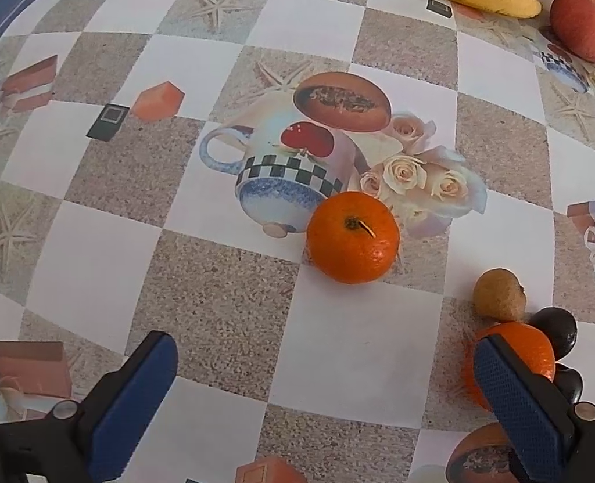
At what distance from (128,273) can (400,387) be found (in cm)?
13.3

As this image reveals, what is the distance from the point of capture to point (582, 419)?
0.056 metres

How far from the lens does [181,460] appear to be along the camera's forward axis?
12.9 centimetres

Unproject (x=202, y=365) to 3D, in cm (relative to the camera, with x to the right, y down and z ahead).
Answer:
(-4.1, 5.3, 14.3)

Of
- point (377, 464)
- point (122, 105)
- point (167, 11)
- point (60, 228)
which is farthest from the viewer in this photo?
point (167, 11)

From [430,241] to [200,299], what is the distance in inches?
4.33

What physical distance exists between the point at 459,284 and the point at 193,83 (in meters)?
0.181

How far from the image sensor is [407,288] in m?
0.156

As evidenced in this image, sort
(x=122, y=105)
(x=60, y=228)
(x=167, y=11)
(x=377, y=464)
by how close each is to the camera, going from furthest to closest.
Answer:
1. (x=167, y=11)
2. (x=122, y=105)
3. (x=60, y=228)
4. (x=377, y=464)

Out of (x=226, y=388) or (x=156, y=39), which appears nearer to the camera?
(x=226, y=388)

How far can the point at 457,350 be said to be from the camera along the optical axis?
147mm

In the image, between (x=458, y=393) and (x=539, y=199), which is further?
(x=539, y=199)

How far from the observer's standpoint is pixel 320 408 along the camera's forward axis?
0.456ft

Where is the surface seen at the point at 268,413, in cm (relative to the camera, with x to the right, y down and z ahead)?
(-1.3, 7.2, 13.8)

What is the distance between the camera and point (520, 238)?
6.42 inches

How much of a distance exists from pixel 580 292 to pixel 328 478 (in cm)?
16.5

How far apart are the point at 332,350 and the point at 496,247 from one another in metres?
0.098

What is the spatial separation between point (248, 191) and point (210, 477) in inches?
5.25

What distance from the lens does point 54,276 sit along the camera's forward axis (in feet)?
0.501

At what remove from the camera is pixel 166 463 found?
12.8cm

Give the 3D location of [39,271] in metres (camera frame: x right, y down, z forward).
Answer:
(-0.137, 0.017, 0.153)

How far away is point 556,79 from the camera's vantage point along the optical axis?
200 mm

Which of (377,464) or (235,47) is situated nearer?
(377,464)
